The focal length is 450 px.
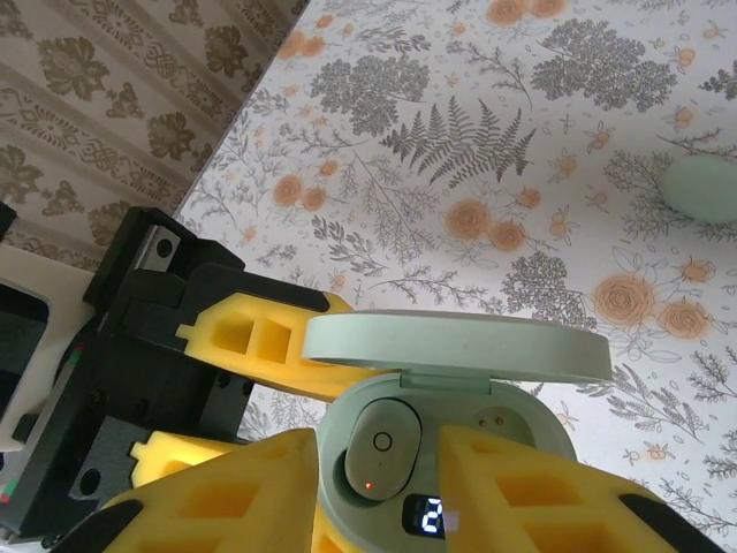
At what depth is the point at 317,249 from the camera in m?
0.48

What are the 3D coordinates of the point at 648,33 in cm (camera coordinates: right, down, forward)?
(25.0, -21.9, 40.1)

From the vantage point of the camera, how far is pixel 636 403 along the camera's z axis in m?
0.33

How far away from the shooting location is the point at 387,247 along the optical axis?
44.7 centimetres

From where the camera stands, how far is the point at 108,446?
0.12 meters

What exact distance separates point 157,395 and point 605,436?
1.037ft

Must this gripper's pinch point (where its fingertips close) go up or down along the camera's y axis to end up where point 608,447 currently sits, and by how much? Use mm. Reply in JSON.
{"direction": "down", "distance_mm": 89}

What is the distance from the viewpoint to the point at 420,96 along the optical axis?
48.4cm

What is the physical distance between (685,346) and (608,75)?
9.75 inches

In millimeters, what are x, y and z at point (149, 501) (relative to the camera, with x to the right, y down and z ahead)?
(-32, 32, 63)

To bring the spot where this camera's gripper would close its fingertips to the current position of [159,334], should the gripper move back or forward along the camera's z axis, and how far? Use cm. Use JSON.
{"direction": "forward", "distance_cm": 3.0}

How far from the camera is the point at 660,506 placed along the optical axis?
0.197ft

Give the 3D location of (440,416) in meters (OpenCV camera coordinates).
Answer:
(0.015, 0.032, 0.101)

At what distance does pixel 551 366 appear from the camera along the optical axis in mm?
81

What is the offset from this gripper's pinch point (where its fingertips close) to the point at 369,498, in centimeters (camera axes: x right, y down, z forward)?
(-0.2, 1.4, 0.6)

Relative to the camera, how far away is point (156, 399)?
0.13 metres

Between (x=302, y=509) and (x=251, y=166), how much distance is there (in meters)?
0.53

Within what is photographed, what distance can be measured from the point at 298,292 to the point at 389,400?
3.8cm

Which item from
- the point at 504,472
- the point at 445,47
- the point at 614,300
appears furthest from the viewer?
the point at 445,47

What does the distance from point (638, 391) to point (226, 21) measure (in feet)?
2.12

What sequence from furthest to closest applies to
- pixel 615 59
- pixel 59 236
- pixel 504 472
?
pixel 59 236 → pixel 615 59 → pixel 504 472

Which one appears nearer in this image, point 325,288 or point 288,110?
point 325,288

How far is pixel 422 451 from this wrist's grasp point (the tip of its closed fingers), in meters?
0.01

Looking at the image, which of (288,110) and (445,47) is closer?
(445,47)

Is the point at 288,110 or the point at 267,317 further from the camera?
the point at 288,110

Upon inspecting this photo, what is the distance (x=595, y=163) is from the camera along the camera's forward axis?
387mm

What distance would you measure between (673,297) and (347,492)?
1.089ft
